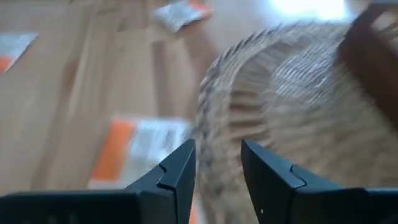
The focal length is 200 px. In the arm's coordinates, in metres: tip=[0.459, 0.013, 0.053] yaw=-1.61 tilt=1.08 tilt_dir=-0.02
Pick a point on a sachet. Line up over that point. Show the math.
Sachet: pixel (137, 150)
Going straight down, the gripper lands at: (219, 185)
Gap right in the image ≈ -0.066 m
Gap up in the image ≈ 0.029 m
Image right, in the arm's axes = (cos(yaw), sin(yaw)) = (cos(-1.61), sin(-1.61)) = (-0.039, -0.999)
Image up, in the arm's axes = (-sin(yaw), cos(yaw)) = (0.999, -0.039)
Move = gap right × image right + gap up × image up = -0.066 × (-0.039, -0.999) + 0.029 × (0.999, -0.039) = (0.032, 0.065) m
New position = tip + move = (0.459, 0.013) + (0.032, 0.065) = (0.491, 0.078) m
Distance to move = √(0.032² + 0.065²) = 0.072 m
Lined up before moving (within 0.02 m)? 0.072 ≥ 0.02, so no
